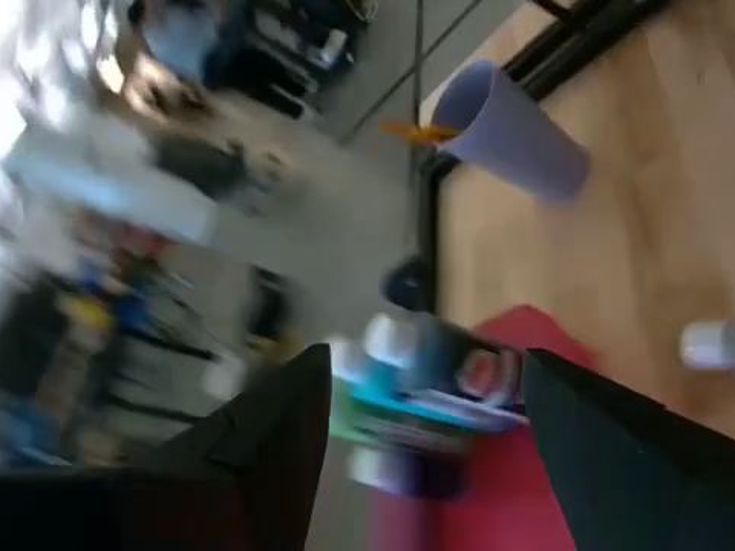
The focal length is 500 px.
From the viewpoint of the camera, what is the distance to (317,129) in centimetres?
416.5

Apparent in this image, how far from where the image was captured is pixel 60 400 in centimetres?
274.6

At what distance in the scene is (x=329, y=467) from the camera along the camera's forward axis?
221.9 centimetres

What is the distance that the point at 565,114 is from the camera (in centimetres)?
48.0

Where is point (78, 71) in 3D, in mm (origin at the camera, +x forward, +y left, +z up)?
(4009, 2301, 1631)

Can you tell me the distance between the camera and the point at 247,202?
4.553 meters

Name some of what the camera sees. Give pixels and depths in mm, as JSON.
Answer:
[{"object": "tray", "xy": [507, 499], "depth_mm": 378}]

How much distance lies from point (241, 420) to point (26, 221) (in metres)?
4.659

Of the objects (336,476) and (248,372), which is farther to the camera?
(248,372)

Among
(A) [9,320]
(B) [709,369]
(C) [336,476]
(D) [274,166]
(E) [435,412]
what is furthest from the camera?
(D) [274,166]

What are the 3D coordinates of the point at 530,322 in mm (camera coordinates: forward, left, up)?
(342, -114, -33)

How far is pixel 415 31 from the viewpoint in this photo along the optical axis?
3182 millimetres

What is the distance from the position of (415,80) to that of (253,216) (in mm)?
2222

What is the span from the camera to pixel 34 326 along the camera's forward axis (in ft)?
8.760

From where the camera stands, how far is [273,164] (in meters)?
4.591

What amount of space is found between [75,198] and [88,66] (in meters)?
1.062

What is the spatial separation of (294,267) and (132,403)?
4.300ft
